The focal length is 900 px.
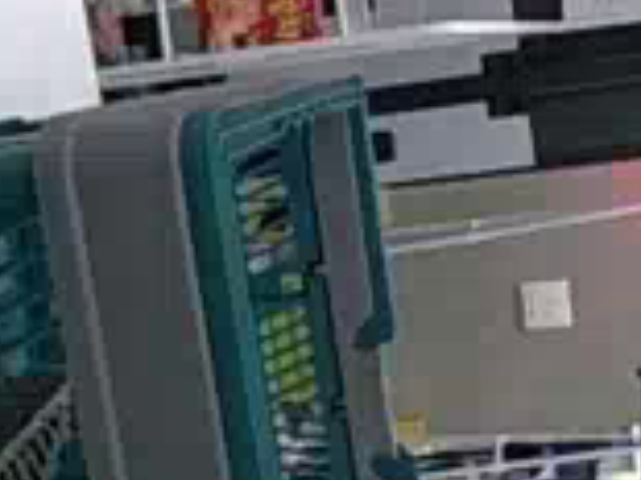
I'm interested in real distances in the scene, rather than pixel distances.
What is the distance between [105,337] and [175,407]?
32 millimetres

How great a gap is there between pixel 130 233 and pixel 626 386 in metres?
2.219

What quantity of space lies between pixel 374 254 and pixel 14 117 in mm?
254

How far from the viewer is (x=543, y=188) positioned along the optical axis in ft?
7.434

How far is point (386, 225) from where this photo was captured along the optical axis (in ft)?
7.751

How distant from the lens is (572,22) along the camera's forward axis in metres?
1.472

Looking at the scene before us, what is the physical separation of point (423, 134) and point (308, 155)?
1.740 metres

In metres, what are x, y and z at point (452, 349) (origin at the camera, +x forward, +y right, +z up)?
(2.395, 0.356, -0.288)

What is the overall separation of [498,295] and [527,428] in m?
0.364

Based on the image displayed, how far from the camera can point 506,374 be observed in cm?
237.3

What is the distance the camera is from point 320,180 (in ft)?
1.910

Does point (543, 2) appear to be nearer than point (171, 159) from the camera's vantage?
No

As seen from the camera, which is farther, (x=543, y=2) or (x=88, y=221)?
(x=543, y=2)

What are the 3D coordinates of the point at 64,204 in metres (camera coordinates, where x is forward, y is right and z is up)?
(0.298, -0.081, 0.012)

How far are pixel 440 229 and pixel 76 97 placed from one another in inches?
65.14

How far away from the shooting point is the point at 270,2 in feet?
5.007

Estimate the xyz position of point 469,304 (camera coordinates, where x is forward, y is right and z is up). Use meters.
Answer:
(2.364, 0.397, -0.167)

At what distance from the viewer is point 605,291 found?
2.273 meters

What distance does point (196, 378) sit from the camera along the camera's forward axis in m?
0.304

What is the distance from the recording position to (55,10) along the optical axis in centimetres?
73.2

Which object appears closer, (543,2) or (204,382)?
(204,382)
